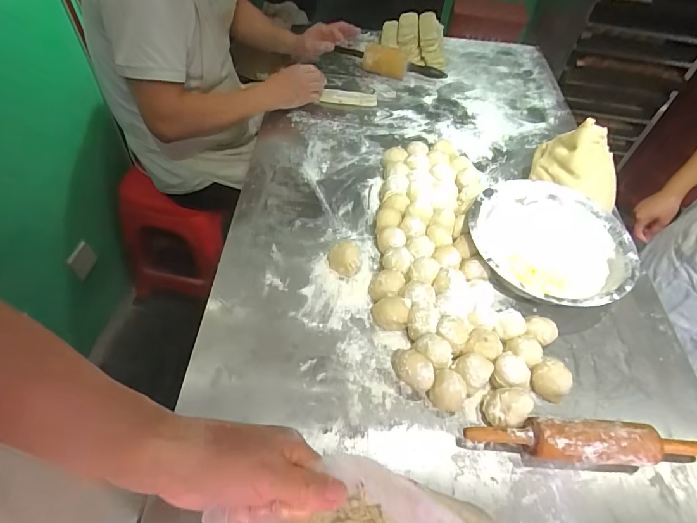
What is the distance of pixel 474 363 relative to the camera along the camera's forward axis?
60.2 centimetres

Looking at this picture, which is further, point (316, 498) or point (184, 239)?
point (184, 239)

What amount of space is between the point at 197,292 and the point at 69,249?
0.42 meters

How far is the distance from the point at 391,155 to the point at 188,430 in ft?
2.43

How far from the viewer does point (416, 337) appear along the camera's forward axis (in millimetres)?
640

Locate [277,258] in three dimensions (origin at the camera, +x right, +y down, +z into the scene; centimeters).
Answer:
(-12.9, -0.5, 75.6)

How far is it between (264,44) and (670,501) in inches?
55.40

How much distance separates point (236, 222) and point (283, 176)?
16.6cm

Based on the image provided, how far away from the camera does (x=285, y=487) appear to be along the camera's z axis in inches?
11.23

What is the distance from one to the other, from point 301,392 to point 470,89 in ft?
3.12

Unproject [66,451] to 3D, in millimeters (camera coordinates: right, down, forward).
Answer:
(-181, 122, 267)

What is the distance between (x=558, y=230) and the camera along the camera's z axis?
78.7 cm

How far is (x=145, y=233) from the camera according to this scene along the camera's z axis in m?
1.37

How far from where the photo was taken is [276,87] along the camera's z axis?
102.1 centimetres

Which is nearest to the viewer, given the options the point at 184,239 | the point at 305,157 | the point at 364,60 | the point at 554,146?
the point at 554,146

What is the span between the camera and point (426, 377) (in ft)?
1.90

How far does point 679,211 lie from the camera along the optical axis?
3.097 ft

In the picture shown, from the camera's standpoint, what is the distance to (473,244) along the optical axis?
0.76 m

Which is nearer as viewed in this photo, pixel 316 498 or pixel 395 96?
pixel 316 498

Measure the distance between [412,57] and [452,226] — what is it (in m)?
0.65

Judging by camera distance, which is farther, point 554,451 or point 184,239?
point 184,239

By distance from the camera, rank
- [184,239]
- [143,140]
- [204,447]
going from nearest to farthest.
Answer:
[204,447] → [143,140] → [184,239]

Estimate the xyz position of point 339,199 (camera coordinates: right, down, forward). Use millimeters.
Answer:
(-19, -129, 869)
